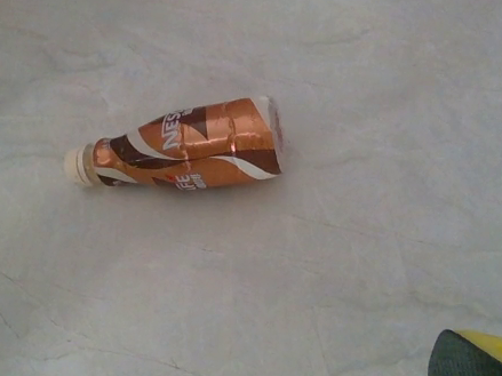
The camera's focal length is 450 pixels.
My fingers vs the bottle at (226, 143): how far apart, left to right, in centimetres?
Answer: right by 1.5 cm
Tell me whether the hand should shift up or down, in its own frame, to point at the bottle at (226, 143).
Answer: down
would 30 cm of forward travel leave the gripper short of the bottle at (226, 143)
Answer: no
